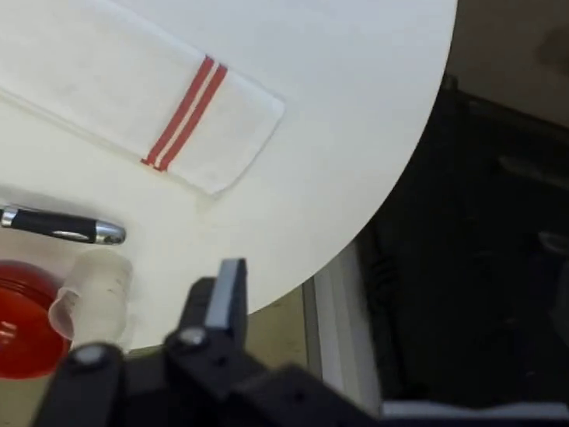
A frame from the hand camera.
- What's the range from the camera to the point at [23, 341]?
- 68.7 centimeters
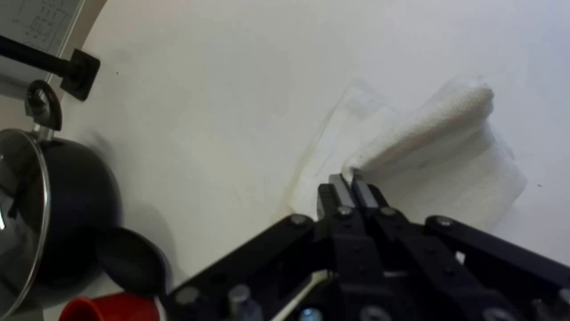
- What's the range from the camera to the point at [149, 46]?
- 49.3 centimeters
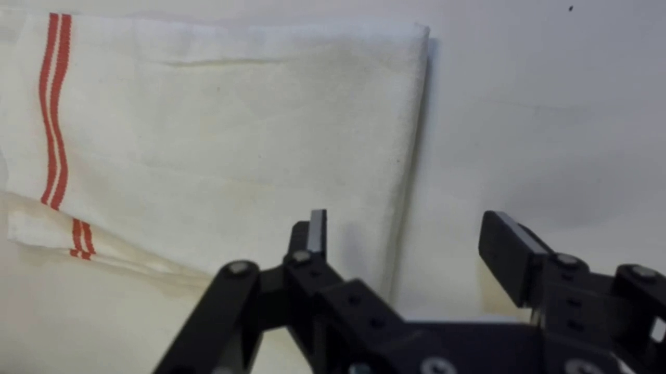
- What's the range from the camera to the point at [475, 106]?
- 16.2 centimeters
